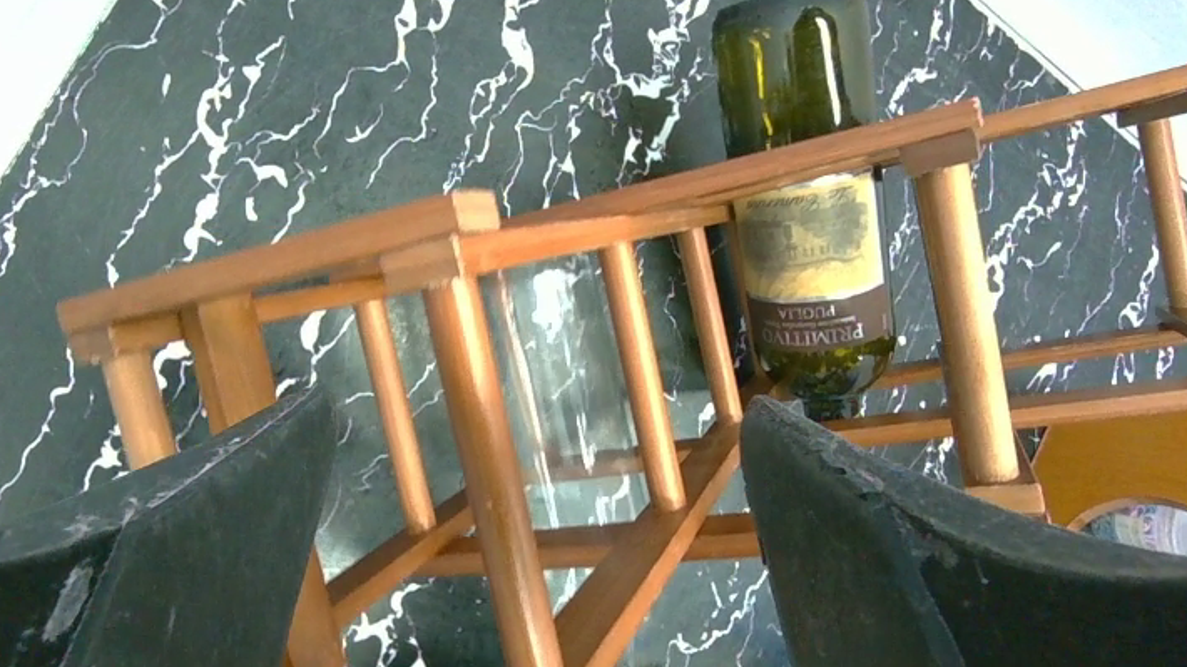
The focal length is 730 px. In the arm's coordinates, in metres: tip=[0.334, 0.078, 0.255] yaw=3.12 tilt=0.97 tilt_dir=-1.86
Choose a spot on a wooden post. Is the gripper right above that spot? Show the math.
Wooden post: at (492, 477)
Where the gripper would land: (368, 366)
Gap right in the picture ≈ -0.006 m (measured in the arm's xy plane; from this camera angle, the point appears right of the landing spot)
Gap up in the picture ≈ -0.016 m
Picture right, in the arm's axes = (cos(yaw), sin(yaw)) = (cos(3.12), sin(3.12)) = (-1.000, 0.022)
Picture up, in the arm's axes = (-sin(yaw), cos(yaw)) = (-0.022, -1.000)
Move = gap right · picture right + gap up · picture up = -0.006 · (-1.000, 0.022) + (-0.016) · (-0.022, -1.000) = (0.006, 0.016) m
New position = tip + move = (0.334, 0.078) + (0.006, 0.016) = (0.340, 0.094) m
Length of the move = √(0.006² + 0.016²) = 0.017 m
Lined up (within 0.02 m)? 0.017 < 0.02, so yes
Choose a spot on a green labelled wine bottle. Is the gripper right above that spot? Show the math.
Green labelled wine bottle: at (810, 259)
Where the gripper would land: (368, 366)
Gap right in the picture ≈ 0.201 m
Gap up in the picture ≈ 0.054 m
Picture right, in the arm's axes = (cos(yaw), sin(yaw)) = (cos(3.12), sin(3.12)) = (-1.000, 0.022)
Picture up, in the arm's axes = (-sin(yaw), cos(yaw)) = (-0.022, -1.000)
Move = gap right · picture right + gap up · picture up = 0.201 · (-1.000, 0.022) + 0.054 · (-0.022, -1.000) = (-0.202, -0.050) m
New position = tip + move = (0.334, 0.078) + (-0.202, -0.050) = (0.132, 0.028) m
Length of the move = √((-0.202)² + (-0.050)²) = 0.208 m
Lined up (within 0.02 m)? 0.208 ≥ 0.02, so no
